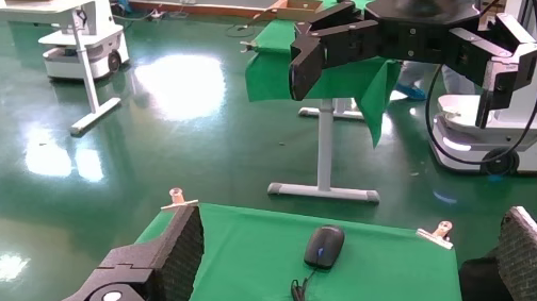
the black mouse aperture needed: 6.1 centimeters
